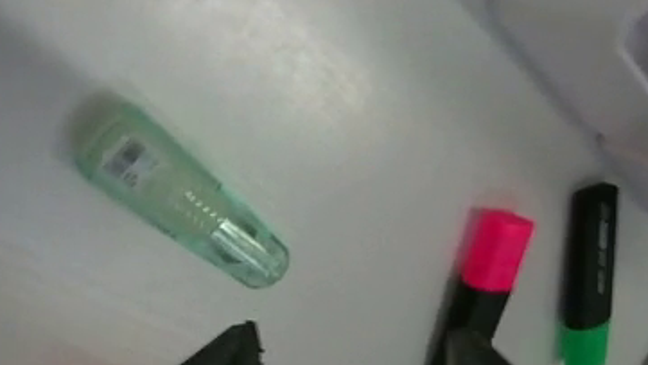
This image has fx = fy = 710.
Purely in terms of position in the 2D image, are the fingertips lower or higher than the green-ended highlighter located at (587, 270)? In the 2D image, the fingertips appear lower than the green-ended highlighter located at (587, 270).
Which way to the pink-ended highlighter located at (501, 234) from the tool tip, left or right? That's right.
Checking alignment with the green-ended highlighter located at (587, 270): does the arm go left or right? Right, I think.
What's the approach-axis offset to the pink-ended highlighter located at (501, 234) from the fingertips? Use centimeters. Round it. 12 centimeters or so.
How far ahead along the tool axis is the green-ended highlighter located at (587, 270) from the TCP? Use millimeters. Roughly 128 millimeters ahead of the tips.
